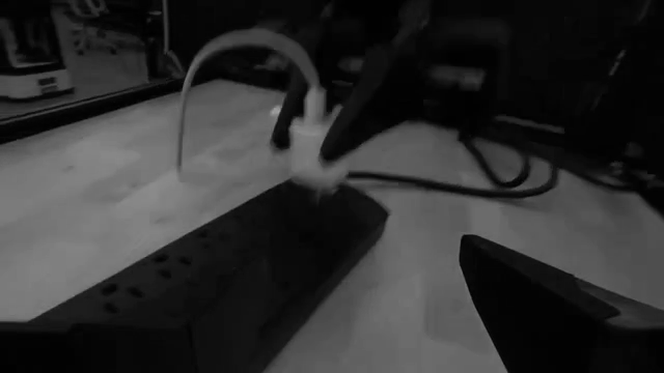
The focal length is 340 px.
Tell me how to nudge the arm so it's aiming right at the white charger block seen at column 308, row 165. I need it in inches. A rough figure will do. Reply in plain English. Before approaching the white charger block seen at column 308, row 165, the arm must first move 1 inch to the left and 0 inches up.
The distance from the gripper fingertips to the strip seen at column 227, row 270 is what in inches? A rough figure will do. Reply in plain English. The distance from the fingertips to the strip seen at column 227, row 270 is 2 inches.
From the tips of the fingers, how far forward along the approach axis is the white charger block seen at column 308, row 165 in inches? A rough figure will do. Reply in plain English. The along-axis distance from the fingertips to the white charger block seen at column 308, row 165 works out to 4 inches.
